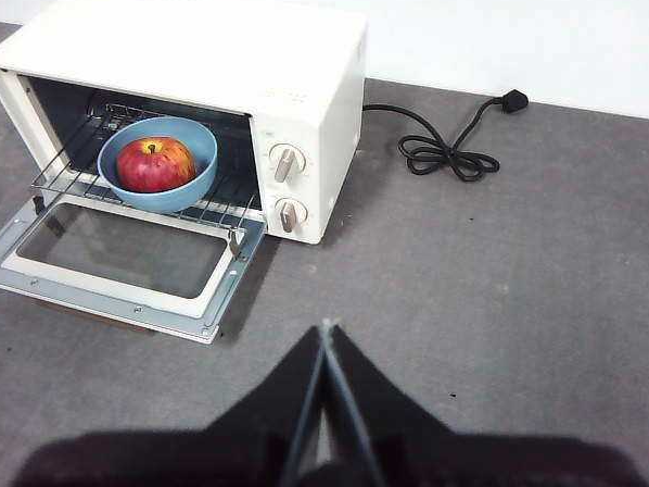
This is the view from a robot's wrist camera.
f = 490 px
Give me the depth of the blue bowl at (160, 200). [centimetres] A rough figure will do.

It's about 48cm away.

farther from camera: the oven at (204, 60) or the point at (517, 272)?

That would be the point at (517, 272).

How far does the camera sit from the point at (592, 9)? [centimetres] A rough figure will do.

It's roughly 67cm from the lens.

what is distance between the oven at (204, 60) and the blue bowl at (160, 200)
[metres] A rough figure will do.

Best guess: 0.15m.

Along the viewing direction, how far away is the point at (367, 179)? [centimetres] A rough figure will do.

Approximately 68cm.

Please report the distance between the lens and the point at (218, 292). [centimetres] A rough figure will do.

The camera is 51cm from the point at (218, 292).

